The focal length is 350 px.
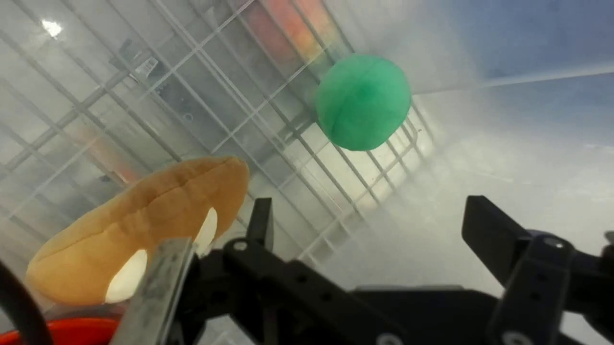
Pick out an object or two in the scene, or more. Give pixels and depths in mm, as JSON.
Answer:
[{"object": "bread", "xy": [144, 229], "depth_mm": 215}, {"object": "toy", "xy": [364, 102], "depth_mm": 226}]

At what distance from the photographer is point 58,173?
0.776ft

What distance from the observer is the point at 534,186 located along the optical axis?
0.809 ft

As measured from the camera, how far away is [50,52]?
218 mm

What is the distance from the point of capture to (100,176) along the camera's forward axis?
246 mm

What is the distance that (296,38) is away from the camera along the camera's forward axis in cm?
26.7

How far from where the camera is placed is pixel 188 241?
4.54 inches

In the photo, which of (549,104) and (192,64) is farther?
(192,64)

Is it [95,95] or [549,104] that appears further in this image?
[95,95]

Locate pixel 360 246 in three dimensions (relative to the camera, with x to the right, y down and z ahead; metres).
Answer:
(0.048, 0.067, 0.327)

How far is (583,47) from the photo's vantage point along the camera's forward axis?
0.159 meters

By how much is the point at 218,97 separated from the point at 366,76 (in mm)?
110

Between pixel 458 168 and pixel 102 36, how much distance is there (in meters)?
0.283

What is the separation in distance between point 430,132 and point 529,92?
0.111 m

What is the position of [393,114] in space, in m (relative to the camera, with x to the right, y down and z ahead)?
(0.056, -0.039, 0.230)

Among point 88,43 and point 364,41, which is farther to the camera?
point 364,41

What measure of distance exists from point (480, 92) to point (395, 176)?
4.67 inches

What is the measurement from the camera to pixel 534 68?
0.612 feet
